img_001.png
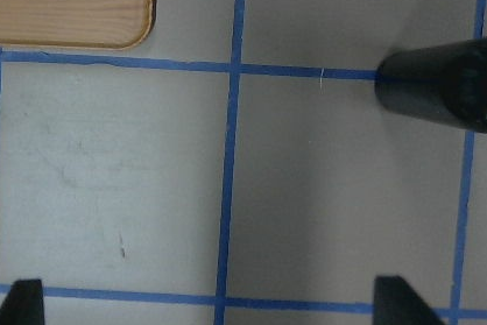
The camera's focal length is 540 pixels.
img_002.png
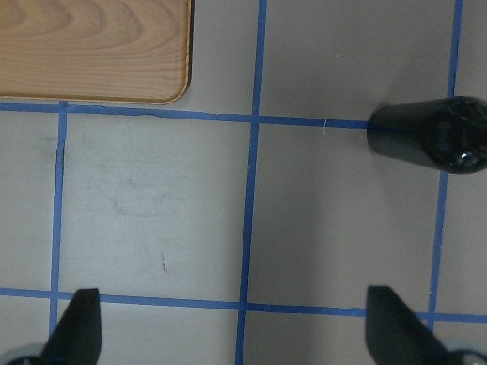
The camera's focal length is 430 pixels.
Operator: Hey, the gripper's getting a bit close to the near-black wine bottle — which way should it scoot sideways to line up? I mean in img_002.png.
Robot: Right
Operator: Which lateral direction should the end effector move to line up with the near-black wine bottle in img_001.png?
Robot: Right
